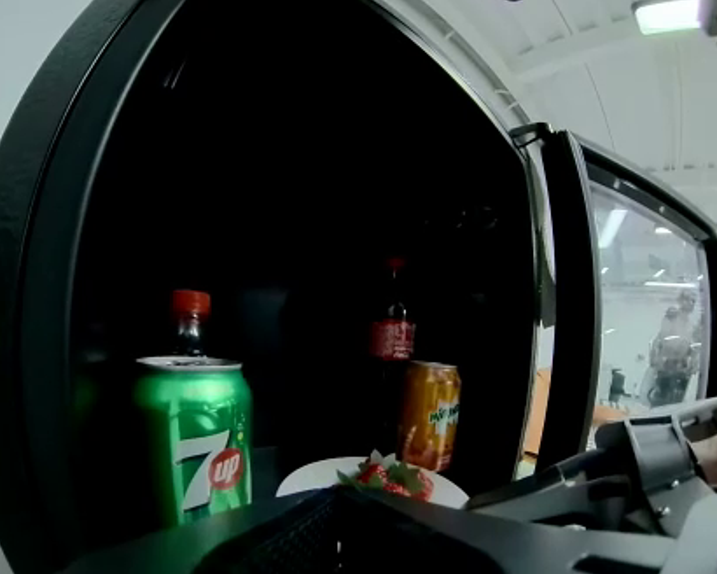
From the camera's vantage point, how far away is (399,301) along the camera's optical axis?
0.320 meters

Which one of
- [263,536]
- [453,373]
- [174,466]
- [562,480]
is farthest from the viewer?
[453,373]

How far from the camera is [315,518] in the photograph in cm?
7.1

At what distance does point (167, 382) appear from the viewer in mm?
84

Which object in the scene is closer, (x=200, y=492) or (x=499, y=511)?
(x=200, y=492)

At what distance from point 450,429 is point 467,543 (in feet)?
0.680

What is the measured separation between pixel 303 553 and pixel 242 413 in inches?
2.58

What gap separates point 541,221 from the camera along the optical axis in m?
0.279

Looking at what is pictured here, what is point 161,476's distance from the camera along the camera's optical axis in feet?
0.230

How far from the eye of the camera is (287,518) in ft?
0.200

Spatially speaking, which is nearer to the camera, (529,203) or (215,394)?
(215,394)

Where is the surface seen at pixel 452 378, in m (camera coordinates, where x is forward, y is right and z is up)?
(0.241, 0.093, -0.086)

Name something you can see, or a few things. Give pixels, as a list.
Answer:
- plate [312, 475]

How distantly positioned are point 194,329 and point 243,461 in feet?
0.332

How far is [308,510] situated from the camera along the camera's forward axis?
71mm

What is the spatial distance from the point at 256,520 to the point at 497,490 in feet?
0.514

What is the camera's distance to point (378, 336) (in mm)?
298

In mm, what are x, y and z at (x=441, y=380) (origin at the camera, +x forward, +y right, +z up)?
(237, 81, -86)
